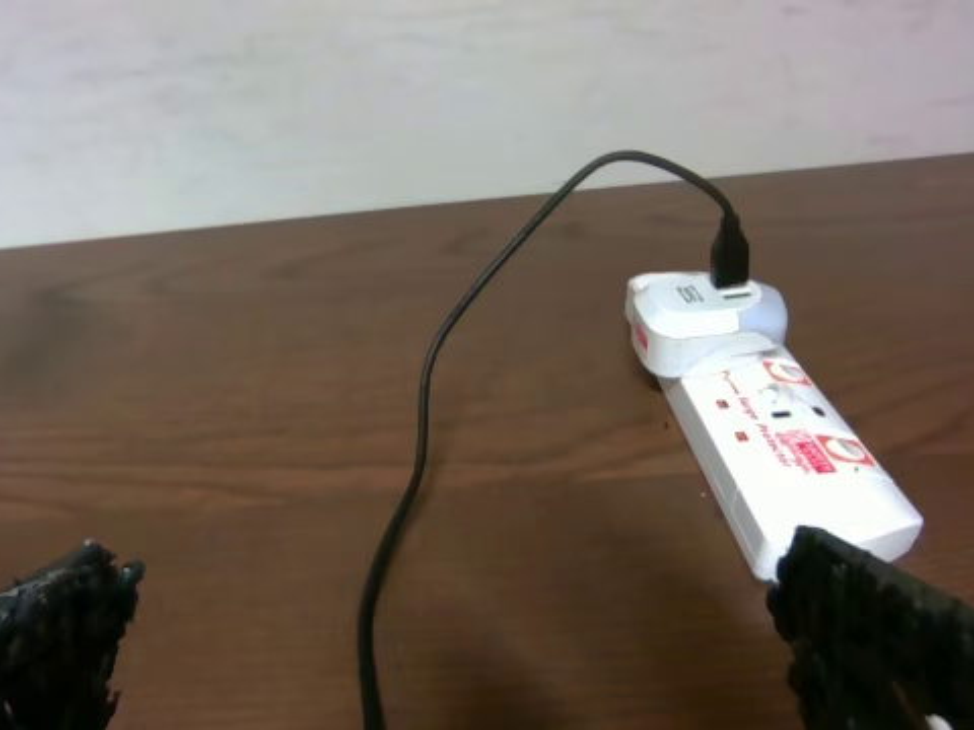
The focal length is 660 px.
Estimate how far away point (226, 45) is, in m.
0.521
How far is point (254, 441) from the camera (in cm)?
35.9
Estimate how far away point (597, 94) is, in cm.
54.6
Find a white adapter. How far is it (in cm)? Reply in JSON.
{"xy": [796, 475], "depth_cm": 26.5}
